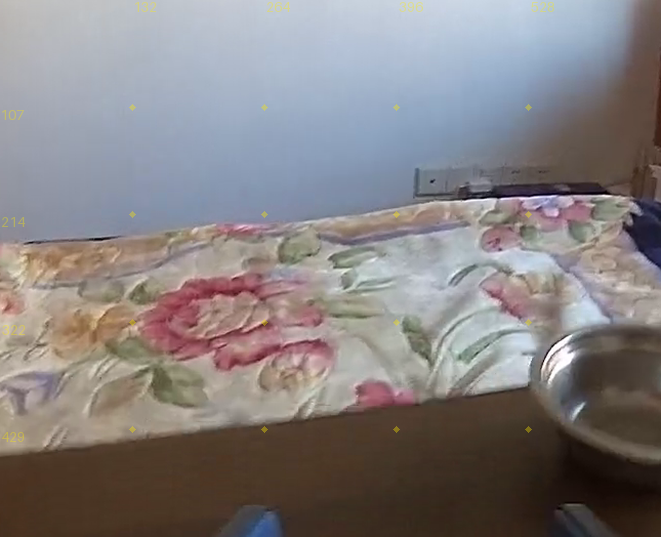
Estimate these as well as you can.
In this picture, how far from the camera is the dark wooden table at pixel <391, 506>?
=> 37.0 centimeters
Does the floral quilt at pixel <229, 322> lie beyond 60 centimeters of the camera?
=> yes
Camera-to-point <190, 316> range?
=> 113.8 centimeters
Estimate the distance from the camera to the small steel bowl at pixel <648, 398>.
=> 41.7 centimeters
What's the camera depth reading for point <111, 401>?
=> 93.5 centimeters
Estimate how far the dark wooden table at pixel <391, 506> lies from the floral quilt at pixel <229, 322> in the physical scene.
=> 77.1 centimeters
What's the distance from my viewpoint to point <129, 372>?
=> 99.9 centimeters
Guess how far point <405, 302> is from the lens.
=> 115.8 centimeters
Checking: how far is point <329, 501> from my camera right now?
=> 37.7 centimeters
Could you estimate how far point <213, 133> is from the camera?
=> 207.0 centimeters
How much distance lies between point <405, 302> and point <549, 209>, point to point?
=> 43.8 centimeters
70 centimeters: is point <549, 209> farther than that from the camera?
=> yes
